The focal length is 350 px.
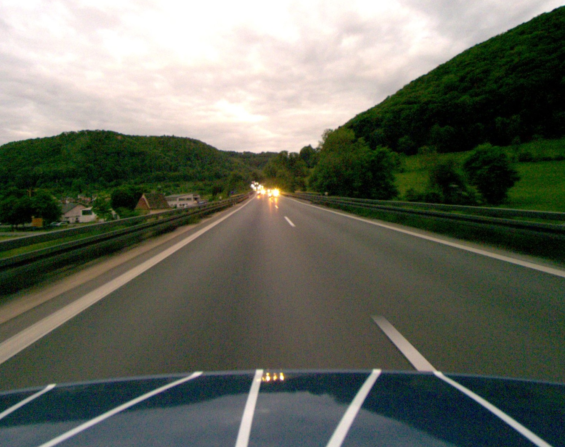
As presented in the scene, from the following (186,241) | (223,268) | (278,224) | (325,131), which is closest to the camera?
(223,268)

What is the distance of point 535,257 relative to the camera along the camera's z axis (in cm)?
831

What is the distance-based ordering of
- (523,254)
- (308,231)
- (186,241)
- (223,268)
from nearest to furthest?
1. (223,268)
2. (523,254)
3. (186,241)
4. (308,231)

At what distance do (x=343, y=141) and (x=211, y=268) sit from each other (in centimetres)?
6112

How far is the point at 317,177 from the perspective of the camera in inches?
2858

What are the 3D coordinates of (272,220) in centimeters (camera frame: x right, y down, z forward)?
(-73, -21, 2198)

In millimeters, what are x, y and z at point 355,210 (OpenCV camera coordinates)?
(4525, -875, 22304)

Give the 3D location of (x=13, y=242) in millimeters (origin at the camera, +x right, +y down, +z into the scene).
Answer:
(-58318, 4108, 71853)

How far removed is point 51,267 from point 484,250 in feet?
33.2

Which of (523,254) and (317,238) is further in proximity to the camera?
(317,238)

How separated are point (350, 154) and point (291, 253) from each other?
55967 millimetres

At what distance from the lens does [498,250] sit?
9.27 meters

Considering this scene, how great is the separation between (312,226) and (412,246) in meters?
7.26

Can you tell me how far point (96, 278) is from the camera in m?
7.21

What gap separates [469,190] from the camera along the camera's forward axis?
80031 mm

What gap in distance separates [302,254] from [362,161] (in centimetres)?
5825

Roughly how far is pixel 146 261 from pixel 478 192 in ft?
277

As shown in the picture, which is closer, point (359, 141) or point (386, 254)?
point (386, 254)

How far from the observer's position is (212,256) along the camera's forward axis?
936cm

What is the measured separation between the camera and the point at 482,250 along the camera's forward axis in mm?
9767

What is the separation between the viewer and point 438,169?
7818cm

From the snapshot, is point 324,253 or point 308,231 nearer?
point 324,253

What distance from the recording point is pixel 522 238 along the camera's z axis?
26.9ft
